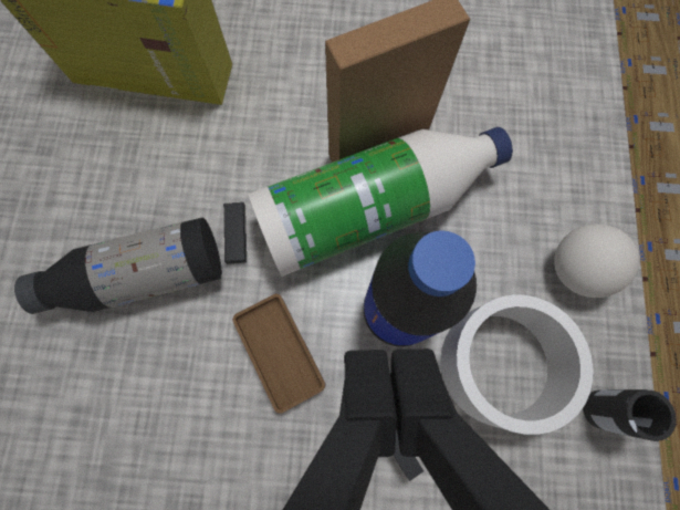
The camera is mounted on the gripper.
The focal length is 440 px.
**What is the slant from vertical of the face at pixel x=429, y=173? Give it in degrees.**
69

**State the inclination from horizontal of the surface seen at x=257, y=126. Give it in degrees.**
0

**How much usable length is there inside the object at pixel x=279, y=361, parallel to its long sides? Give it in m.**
0.08

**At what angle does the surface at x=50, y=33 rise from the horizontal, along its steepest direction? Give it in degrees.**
90

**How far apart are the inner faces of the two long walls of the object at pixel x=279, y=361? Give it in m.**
0.04

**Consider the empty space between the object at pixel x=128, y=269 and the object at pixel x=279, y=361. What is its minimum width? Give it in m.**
0.03

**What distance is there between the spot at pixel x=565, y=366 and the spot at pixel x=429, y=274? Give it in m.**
0.18

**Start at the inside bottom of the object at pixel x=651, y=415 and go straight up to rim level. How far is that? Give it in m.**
0.05

